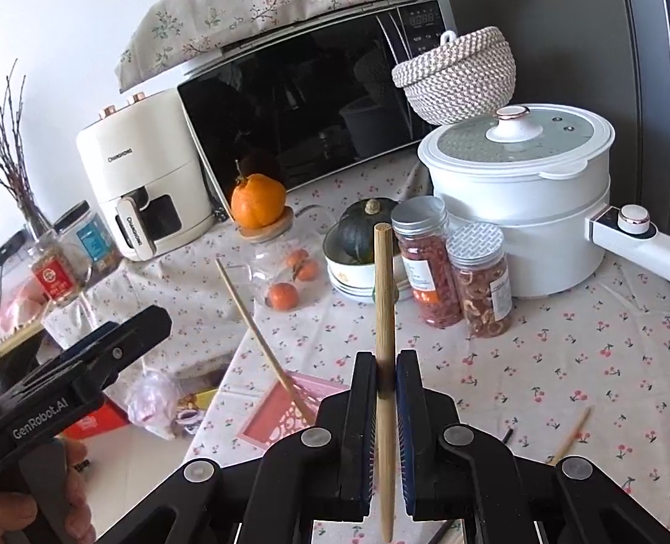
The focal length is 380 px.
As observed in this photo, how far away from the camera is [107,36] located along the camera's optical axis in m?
0.66

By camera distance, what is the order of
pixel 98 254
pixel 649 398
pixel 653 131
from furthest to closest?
pixel 98 254, pixel 653 131, pixel 649 398

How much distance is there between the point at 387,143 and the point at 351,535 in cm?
57.5

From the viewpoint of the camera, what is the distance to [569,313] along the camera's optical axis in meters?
0.37

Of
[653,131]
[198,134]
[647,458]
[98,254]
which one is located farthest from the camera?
[98,254]

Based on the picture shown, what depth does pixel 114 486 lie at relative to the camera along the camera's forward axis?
783mm

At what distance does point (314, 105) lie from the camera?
0.57 m

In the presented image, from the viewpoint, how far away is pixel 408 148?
0.68m

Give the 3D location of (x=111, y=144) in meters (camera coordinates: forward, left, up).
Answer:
(0.570, 0.406, 0.220)

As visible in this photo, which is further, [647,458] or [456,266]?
[456,266]

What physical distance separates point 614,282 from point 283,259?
17.54 inches

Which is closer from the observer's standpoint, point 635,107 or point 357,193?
point 635,107

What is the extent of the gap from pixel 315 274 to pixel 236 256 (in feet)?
0.63

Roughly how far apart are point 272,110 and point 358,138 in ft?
0.50

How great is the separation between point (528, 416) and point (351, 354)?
0.724 ft

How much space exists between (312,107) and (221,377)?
0.57 m

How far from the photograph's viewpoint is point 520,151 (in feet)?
1.13

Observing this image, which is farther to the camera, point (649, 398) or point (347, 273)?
point (347, 273)

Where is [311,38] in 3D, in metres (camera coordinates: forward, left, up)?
(0.505, 0.047, 0.355)

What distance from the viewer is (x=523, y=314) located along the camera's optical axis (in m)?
0.40

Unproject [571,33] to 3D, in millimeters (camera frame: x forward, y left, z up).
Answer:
(442, -370, 396)

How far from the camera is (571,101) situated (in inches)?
20.84

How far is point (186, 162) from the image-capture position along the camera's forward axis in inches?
25.87
